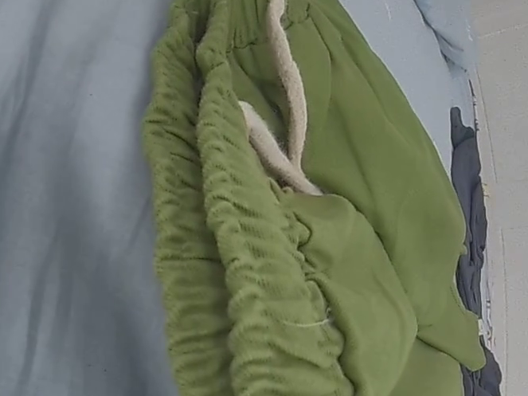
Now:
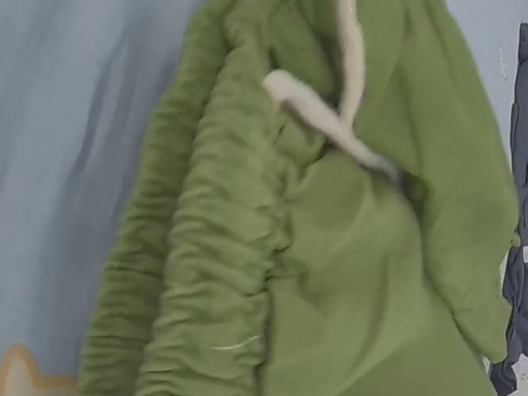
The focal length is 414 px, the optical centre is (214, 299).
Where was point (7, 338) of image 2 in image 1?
out of view
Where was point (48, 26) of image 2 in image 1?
out of view
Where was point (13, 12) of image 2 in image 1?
out of view
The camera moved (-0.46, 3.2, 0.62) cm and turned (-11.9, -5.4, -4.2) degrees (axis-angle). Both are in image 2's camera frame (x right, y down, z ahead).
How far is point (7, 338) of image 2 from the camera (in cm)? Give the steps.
Same point in image 1: out of view, so can't triangulate
Depth ≈ 9.8 cm
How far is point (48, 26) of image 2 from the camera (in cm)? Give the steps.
Same point in image 1: out of view, so can't triangulate
Depth ≈ 9.0 cm
